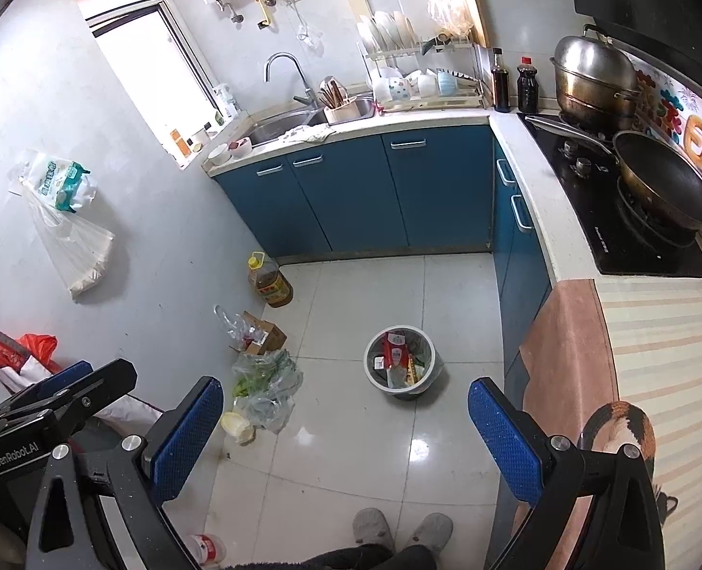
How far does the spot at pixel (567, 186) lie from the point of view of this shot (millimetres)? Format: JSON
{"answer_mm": 557}

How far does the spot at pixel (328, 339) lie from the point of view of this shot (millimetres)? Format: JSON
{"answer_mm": 1397}

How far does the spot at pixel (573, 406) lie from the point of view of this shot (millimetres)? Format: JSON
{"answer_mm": 334}

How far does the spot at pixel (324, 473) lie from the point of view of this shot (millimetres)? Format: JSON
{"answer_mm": 1021}

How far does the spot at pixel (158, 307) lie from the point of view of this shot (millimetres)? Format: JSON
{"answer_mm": 942}

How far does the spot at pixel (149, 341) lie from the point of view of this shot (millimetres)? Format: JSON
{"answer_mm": 885}

